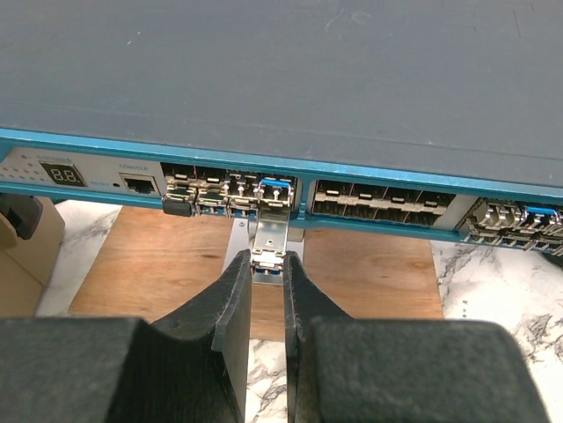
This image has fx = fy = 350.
1. Camera-to-surface at (166, 279) range?
(A) 0.11m (B) 0.06m (C) 0.43m (D) 0.22m
(C) 0.43m
2. Which sits further from the lens, the surface at (171, 255) or the surface at (236, 266)?
(A) the surface at (171, 255) (B) the surface at (236, 266)
(A) the surface at (171, 255)
3. How far would I have to move to get from the surface at (491, 262) to the surface at (368, 249) in a straight line?
(A) 0.10m (B) 0.17m
(B) 0.17m
4. Looking from the camera, how much further away is the surface at (491, 262) than the surface at (76, 91)?
(A) 0.12m (B) 0.31m (C) 0.20m
(B) 0.31m
5. How far away from the viewer does the surface at (368, 249) sit?
(A) 0.24m (B) 0.46m (C) 0.87m
(B) 0.46m
6. How far from the surface at (76, 91) is the surface at (236, 266)?
(A) 0.11m (B) 0.05m
(A) 0.11m
7. Is distance camera to the surface at (58, 33) smaller than 0.24m?
(A) Yes (B) No
(A) Yes
8. Q: distance between the surface at (58, 33) and the surface at (166, 279)?
(A) 1.42m (B) 0.14m (C) 0.31m (D) 0.66m
(C) 0.31m
